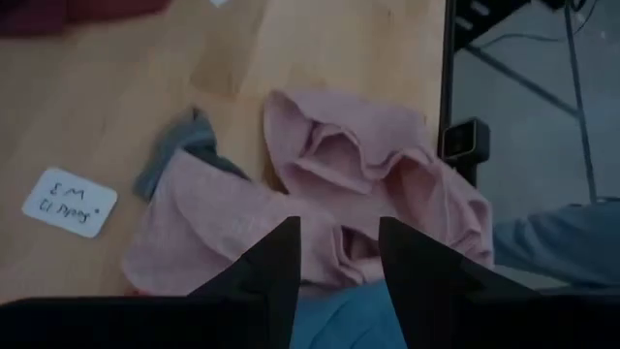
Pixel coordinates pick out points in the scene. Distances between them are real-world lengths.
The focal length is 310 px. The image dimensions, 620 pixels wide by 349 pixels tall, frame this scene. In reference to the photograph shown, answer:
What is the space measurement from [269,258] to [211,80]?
0.25 meters

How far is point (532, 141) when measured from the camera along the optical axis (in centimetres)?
186.3

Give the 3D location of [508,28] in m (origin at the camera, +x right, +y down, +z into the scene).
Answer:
(1.294, -0.984, 2.050)

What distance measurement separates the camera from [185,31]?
28.3cm

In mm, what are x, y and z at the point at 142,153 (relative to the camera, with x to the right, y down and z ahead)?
(-132, -19, 243)

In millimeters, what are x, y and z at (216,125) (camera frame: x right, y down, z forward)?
(-84, -46, 274)

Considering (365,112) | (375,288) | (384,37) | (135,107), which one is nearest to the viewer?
(375,288)

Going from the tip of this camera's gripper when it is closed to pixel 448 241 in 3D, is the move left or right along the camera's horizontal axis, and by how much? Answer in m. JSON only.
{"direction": "right", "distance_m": 0.086}

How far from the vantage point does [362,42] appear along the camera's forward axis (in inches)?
14.89

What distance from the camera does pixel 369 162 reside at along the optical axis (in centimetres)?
25.9

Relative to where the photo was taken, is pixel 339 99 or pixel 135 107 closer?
pixel 135 107

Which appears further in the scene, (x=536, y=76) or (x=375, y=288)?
(x=536, y=76)

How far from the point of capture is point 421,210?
23.9 cm

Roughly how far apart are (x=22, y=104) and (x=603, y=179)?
2.88 m

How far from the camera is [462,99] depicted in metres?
1.68

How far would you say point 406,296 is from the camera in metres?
0.08

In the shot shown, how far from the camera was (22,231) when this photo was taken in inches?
7.94

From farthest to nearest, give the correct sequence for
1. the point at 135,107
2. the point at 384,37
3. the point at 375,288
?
the point at 384,37 > the point at 135,107 > the point at 375,288

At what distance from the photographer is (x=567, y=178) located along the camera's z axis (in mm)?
1919

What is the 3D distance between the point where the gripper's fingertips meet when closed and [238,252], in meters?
0.11

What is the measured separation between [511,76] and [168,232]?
228.8cm

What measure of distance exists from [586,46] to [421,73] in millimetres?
3084

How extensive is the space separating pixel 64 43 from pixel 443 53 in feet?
1.42

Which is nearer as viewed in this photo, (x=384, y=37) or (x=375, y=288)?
(x=375, y=288)

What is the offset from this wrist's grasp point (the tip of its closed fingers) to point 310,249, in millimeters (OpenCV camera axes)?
(-11, 29, 100)

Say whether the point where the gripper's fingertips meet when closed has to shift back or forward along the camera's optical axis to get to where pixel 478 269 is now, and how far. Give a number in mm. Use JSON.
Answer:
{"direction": "back", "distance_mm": 41}

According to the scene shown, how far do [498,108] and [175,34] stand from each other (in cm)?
195.1
